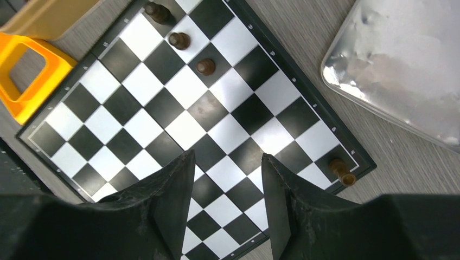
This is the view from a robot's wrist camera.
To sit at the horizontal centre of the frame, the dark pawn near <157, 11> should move right.
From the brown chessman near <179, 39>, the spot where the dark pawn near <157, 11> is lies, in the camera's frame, 19 mm left, 24 mm up and 2 mm back.
